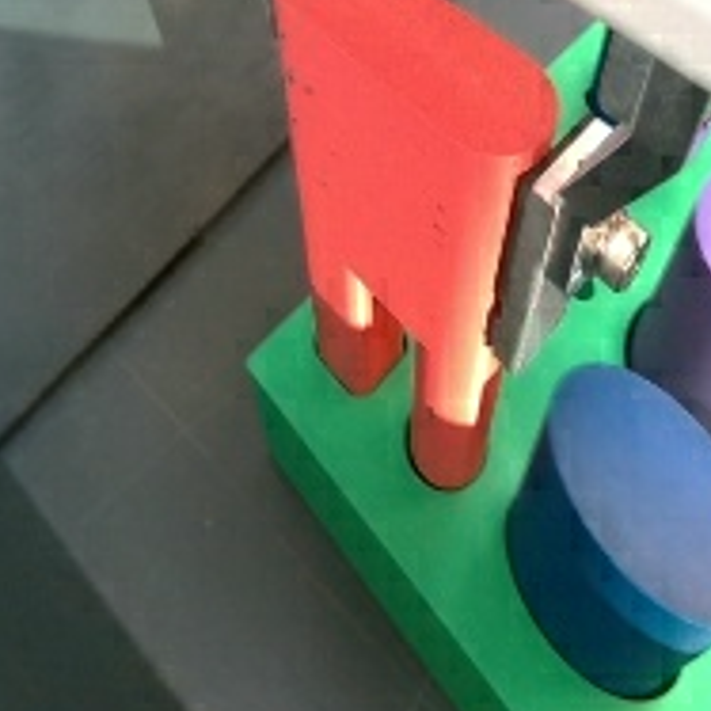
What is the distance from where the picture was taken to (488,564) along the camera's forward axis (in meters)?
0.172

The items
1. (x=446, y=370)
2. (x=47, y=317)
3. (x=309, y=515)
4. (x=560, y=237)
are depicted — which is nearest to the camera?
(x=560, y=237)

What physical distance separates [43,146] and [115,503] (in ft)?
0.380

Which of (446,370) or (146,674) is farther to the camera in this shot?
(146,674)

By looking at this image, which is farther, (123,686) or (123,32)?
(123,32)

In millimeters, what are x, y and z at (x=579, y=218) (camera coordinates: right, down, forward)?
(40, -18, 104)

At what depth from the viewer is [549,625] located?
157mm

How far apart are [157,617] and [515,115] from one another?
18.2 cm

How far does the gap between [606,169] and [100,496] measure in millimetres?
211

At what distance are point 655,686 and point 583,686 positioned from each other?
1.8cm

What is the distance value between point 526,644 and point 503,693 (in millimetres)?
12

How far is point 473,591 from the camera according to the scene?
169 millimetres

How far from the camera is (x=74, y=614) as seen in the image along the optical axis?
0.198m

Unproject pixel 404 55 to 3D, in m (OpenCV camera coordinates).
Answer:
(0.010, -0.045, 0.118)

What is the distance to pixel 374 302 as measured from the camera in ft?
0.586

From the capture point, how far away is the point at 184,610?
220 mm

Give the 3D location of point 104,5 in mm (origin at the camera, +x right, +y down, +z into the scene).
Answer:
(-110, -115, 262)

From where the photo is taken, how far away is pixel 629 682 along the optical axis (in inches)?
5.78

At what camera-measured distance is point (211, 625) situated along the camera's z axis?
21.7cm

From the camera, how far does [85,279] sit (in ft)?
0.859

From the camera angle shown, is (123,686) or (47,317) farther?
(47,317)

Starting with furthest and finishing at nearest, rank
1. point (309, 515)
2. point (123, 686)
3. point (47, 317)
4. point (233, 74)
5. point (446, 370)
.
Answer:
point (233, 74) > point (47, 317) > point (309, 515) > point (123, 686) > point (446, 370)

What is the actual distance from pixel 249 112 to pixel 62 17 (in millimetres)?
87
